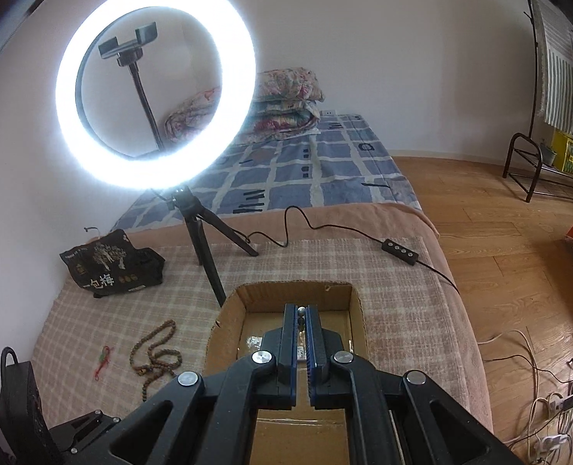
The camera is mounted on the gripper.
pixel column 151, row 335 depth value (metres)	0.333
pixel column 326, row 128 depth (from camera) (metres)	1.098
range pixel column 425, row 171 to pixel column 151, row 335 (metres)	1.550
